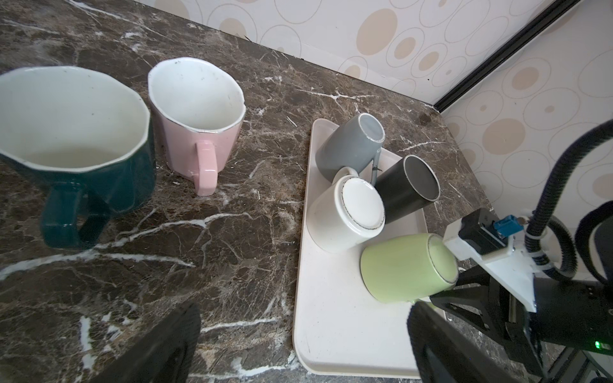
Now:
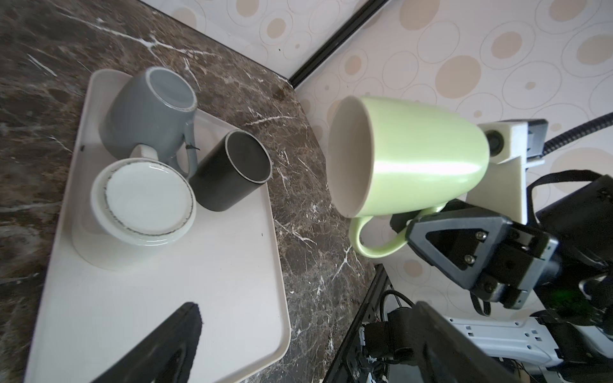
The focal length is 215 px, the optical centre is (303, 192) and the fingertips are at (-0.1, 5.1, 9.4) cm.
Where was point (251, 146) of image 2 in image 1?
[422, 168]
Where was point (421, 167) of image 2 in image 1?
out of view
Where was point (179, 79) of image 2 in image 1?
[374, 120]
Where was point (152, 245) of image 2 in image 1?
[364, 236]
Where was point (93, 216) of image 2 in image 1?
[336, 210]
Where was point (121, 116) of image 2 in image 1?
[333, 148]
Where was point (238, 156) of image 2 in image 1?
[413, 176]
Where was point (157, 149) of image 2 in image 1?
[356, 170]
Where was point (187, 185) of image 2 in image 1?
[379, 196]
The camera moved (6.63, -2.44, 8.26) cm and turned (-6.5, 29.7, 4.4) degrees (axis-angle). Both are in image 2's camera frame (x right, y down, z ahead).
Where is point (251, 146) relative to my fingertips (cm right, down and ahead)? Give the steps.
Match in image 1: (422, 168)
Lens distortion: small
Corrected for the turn = (422, 168) rotated by (6.5, -29.7, -4.4) degrees = (298, 143)
Parallax in x = 298 − 251 = 47 px
Pixels from centre = 298 − 303 = -5 px
Depth = (focal length × move right − pixels from centre × move ahead) / parallax = (215 × 6.63 − (-5) × 8.26) / 47 = (1425.45 − (-41.3)) / 47 = 1466.75 / 47 = 31.2 cm
Right of the camera ≈ -7.6 cm
Down from the camera ≈ -6.2 cm
From the fingertips = (right, down, depth) − fingertips = (-7.6, -6.2, 31.2) − (-0.1, 5.1, 9.4) = (-7.5, -11.3, 21.8) cm
Is that point where the fingertips would close? no
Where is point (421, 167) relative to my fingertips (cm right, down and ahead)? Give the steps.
Match in image 1: out of view, so can't triangulate
Estimated depth ≈ 13.8 cm
Right of the camera = (x − centre x) × depth / focal length = (421 − 303) × 13.8 / 215 = 7.6 cm
Down from the camera = (y − centre y) × depth / focal length = (167 − 192) × 13.8 / 215 = -1.6 cm
From the fingertips = (right, down, depth) − fingertips = (7.6, -1.6, 13.8) − (-0.1, 5.1, 9.4) = (7.7, -6.7, 4.4) cm
Is that point where the fingertips would close? no
